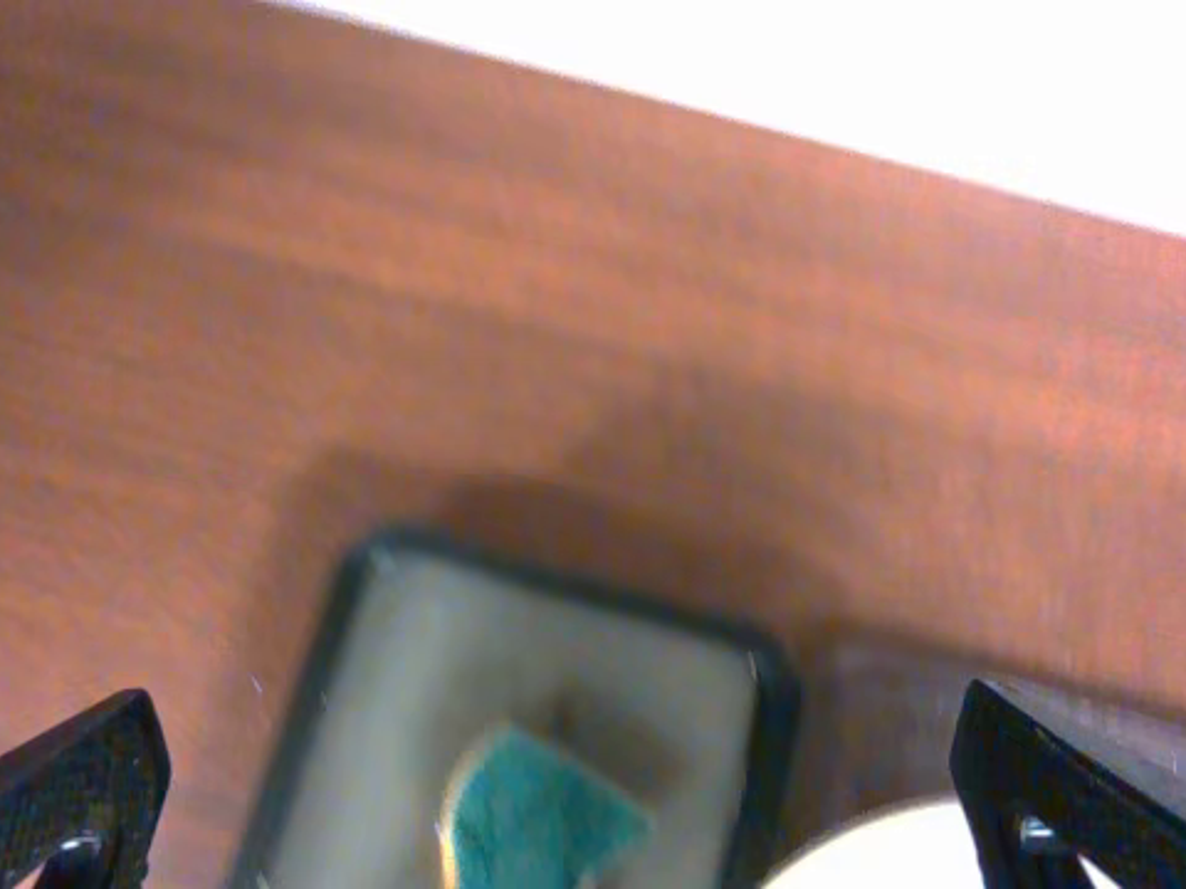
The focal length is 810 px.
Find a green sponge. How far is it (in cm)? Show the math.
Position in the image: (544, 826)
Edge pixels: (445, 807), (636, 807)
Size in the image = 636 - 445 = 191 px
True size ≈ 7.3 cm
Depth = focal length × true size / size in the image = 810 × 7.3 / 191 = 31.0 cm
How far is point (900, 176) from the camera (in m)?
0.437
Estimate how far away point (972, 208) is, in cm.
43.5
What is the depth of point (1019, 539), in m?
0.382
